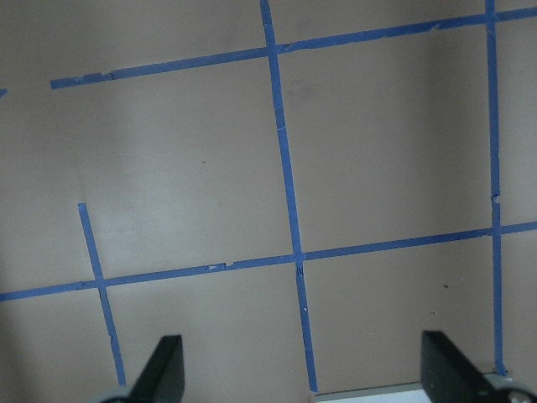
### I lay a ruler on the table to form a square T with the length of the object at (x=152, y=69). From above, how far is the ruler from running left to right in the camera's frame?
79°

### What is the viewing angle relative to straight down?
12°

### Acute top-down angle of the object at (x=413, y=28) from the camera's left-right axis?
8°

